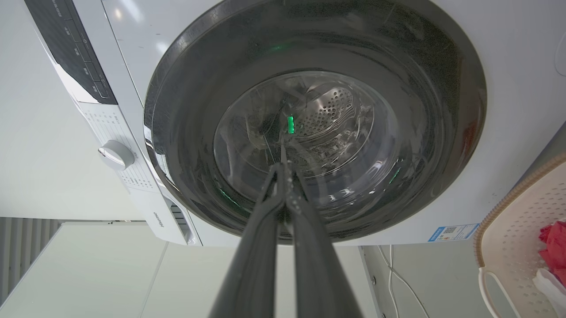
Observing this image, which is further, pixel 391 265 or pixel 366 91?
pixel 391 265

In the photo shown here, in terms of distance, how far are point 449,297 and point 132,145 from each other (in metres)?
0.979

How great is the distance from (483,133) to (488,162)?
0.079m

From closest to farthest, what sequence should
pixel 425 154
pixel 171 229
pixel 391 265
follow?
pixel 425 154
pixel 171 229
pixel 391 265

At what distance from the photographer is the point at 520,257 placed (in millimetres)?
396

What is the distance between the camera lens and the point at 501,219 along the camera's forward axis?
0.363 m

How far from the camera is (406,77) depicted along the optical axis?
0.854 ft

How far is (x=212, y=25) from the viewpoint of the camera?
0.231 metres

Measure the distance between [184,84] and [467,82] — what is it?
0.349 meters

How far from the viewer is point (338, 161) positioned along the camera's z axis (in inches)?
16.82

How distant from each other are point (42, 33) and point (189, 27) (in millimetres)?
249

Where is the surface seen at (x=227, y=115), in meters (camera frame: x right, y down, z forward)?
(-0.076, -0.060, 0.313)

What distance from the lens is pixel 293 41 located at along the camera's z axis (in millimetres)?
235

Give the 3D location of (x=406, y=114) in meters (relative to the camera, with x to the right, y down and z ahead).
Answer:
(0.172, -0.060, 0.297)

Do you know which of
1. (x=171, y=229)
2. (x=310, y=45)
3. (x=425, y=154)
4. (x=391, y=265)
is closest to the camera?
(x=310, y=45)

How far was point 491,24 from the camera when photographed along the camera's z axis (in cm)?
26.1

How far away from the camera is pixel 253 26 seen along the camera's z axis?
0.226m

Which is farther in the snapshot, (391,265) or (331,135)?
(391,265)

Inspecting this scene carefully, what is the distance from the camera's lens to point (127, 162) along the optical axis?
0.406 meters

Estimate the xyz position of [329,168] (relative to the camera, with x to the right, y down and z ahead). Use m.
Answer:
(0.097, 0.022, 0.439)

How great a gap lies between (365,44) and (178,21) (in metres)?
0.216

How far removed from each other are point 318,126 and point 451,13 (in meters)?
0.226

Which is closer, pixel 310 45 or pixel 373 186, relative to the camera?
pixel 310 45
